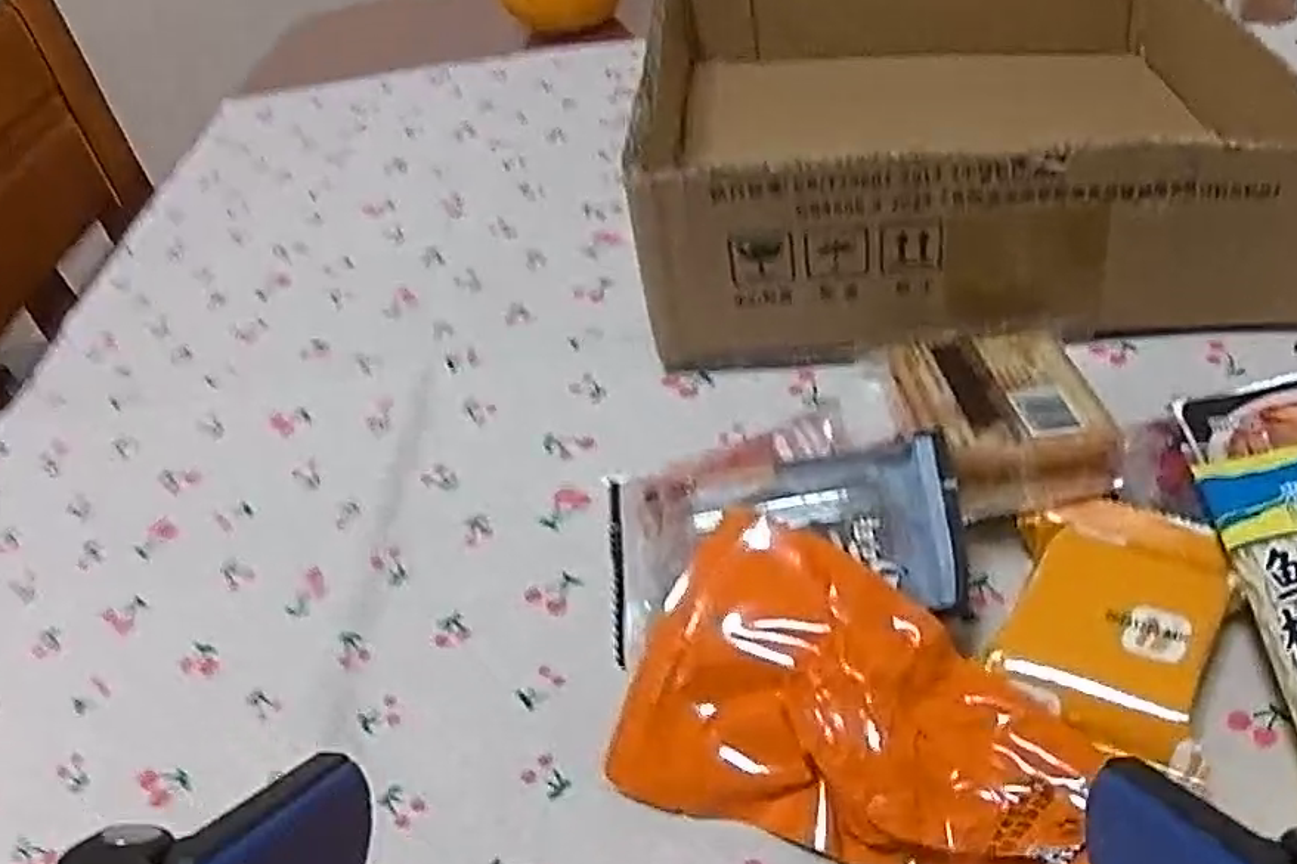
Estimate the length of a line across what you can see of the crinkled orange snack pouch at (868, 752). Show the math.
True size ≈ 6.3 cm
Edges: (836, 858), (914, 604)
Apparent size = sqrt((914 - 836)^2 + (858 - 604)^2) = 266 px
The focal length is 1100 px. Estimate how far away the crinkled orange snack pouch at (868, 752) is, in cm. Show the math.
Distance = focal length * true size / apparent size = 1100 * 6.3 / 266 = 26.1 cm
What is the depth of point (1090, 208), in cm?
33.4
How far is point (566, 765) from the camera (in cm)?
27.5
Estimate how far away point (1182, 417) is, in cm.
31.6
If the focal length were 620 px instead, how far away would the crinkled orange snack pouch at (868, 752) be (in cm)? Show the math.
Distance = focal length * true size / apparent size = 620 * 6.3 / 266 = 14.7 cm
